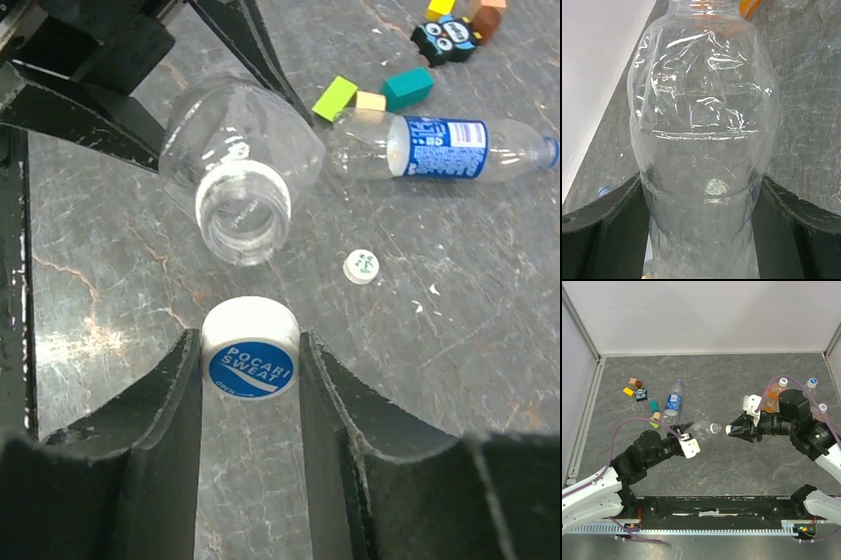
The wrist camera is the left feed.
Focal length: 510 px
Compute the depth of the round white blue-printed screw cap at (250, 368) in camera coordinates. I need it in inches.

5.5 inches.

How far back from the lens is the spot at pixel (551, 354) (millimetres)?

467 millimetres.

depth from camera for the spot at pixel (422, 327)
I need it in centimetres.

45.5 centimetres.

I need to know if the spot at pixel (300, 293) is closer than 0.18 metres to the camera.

Nope.

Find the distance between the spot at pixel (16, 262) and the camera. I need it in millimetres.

415 millimetres.

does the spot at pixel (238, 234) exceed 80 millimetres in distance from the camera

Yep.

